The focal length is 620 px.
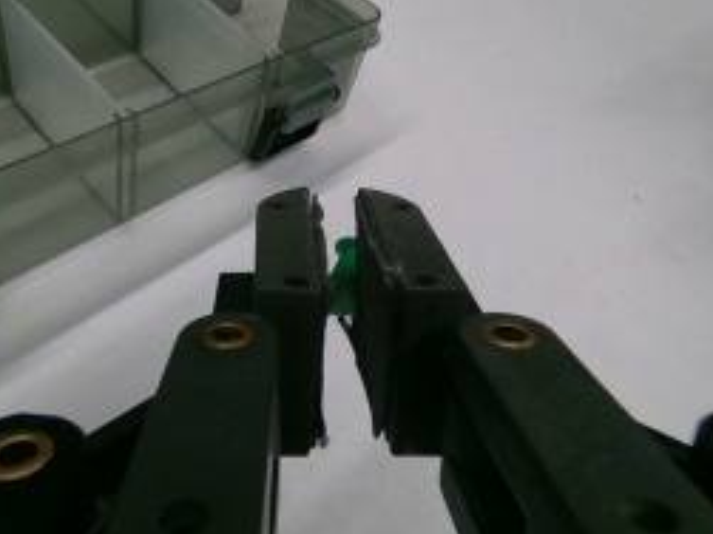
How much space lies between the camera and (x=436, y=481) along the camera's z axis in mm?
160

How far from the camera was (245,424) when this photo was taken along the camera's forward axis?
6.1 centimetres

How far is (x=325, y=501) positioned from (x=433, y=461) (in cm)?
3.1

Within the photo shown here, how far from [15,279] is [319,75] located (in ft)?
0.342

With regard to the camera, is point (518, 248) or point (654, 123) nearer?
point (518, 248)

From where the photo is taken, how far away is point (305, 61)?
0.178 m

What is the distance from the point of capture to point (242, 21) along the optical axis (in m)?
0.237

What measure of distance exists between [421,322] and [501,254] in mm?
138

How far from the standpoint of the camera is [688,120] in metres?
0.297

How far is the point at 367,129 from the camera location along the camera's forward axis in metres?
0.228

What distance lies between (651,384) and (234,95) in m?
0.152

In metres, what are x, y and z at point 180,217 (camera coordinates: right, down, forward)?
(-0.053, -0.015, 0.181)

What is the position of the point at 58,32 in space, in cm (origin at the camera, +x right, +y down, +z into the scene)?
(-9.4, -7.4, 18.3)

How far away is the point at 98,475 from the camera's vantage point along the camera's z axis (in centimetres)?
6.4

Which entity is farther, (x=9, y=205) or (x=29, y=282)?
(x=29, y=282)

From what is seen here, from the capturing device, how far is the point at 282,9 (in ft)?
0.728

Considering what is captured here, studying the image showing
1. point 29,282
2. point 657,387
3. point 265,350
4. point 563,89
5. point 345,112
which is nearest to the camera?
point 265,350

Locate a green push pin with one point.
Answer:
[345,276]
